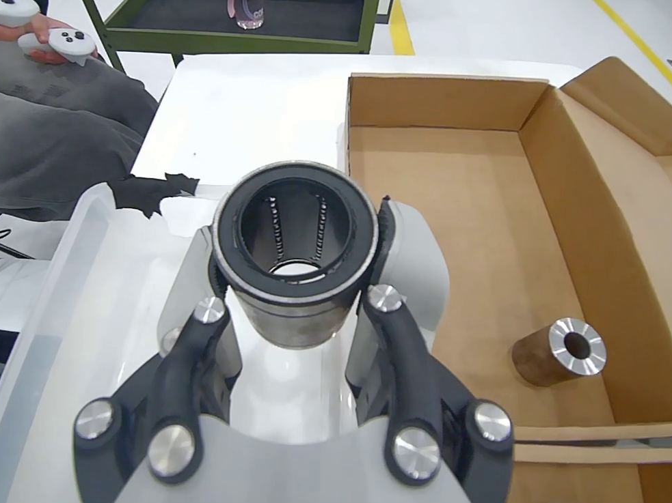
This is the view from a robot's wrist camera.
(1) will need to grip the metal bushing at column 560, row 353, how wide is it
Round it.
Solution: about 4 centimeters
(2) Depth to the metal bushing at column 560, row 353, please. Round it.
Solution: about 21 centimeters
